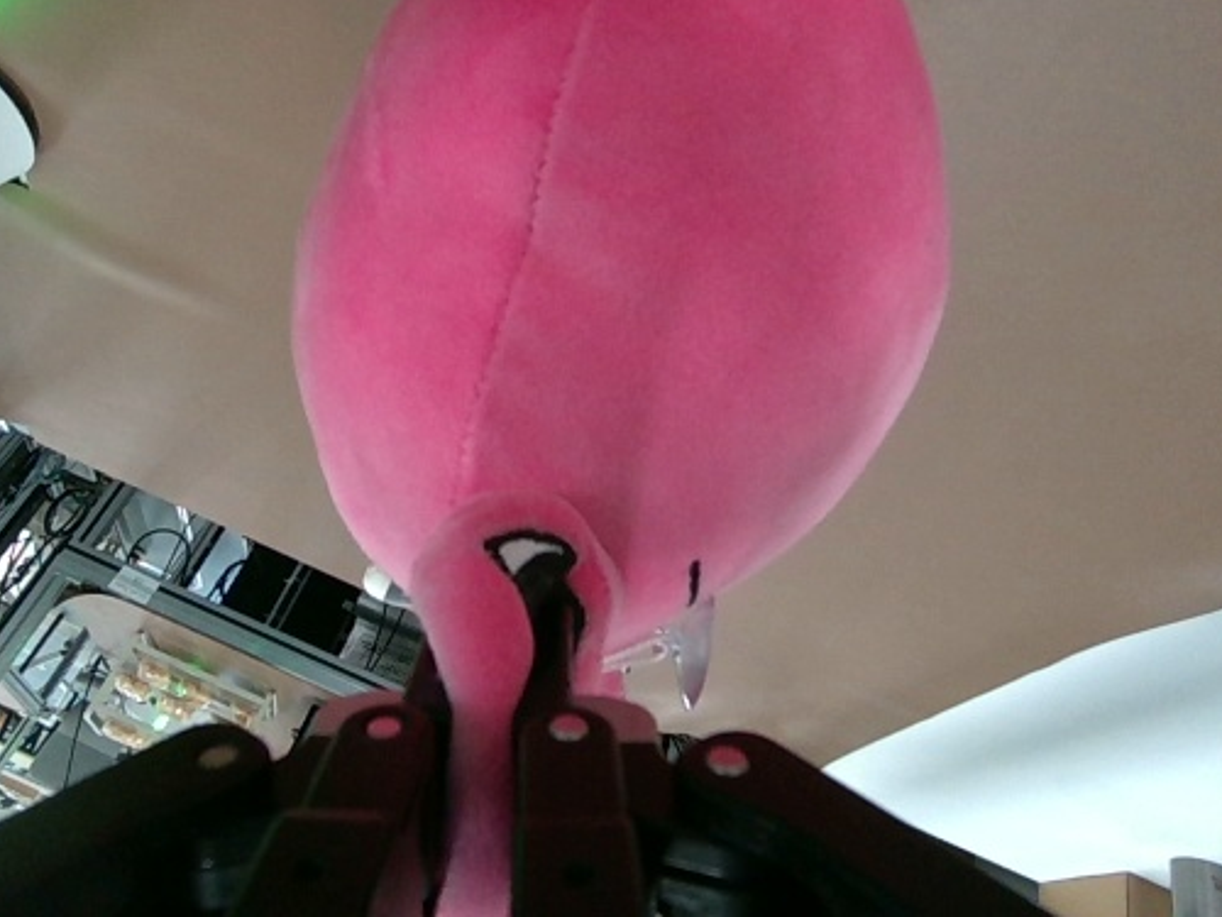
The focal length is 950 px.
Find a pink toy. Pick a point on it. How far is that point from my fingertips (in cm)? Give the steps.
Where the fingertips would meet: pixel (500, 699), depth ≈ 16.4 cm
Pink toy: pixel (626, 257), depth ≈ 14.8 cm
Ahead = object depth - fingertip depth = 14.8 - 16.4 = -1.6 cm
Right of the fingertips ≈ 2.1 cm
Down from the fingertips ≈ -7.5 cm
Straight-line distance = √(ahead² + right² + down²) = √((-1.6)² + 2.1² + (-7.5)²) = 8.0 cm
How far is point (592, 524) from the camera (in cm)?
14.3
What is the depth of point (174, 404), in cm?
106.4
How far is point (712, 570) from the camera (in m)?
0.155
